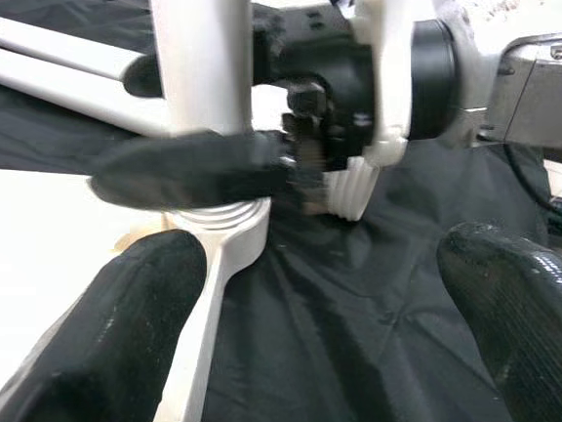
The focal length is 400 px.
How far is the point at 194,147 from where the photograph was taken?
0.458 ft

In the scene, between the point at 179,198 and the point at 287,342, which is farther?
the point at 287,342

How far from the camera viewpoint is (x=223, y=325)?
0.22 meters

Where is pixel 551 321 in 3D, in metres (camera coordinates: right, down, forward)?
(0.043, 0.017, 0.062)

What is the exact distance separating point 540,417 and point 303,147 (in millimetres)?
117

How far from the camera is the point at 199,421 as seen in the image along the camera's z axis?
184mm

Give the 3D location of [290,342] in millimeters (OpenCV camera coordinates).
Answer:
(5, 71, 216)

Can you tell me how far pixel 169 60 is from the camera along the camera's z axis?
0.17m

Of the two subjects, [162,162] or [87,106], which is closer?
[162,162]

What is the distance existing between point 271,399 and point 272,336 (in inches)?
1.31

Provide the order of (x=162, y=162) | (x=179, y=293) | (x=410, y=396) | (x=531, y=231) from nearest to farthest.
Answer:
1. (x=179, y=293)
2. (x=162, y=162)
3. (x=410, y=396)
4. (x=531, y=231)

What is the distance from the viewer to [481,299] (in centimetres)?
8.2

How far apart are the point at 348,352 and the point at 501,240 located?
0.499 ft

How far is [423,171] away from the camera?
332 millimetres

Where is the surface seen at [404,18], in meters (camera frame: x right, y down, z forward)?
(0.042, -0.065, 0.136)

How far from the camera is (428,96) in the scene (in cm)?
15.8

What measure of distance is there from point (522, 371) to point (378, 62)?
11.1 cm

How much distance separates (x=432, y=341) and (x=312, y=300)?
70 millimetres

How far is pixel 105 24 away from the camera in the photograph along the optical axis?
1.675 feet

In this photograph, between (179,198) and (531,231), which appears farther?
(531,231)

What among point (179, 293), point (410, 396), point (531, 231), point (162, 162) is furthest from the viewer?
point (531, 231)

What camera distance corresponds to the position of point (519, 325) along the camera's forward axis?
6.9cm

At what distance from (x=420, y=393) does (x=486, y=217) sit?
0.502 ft
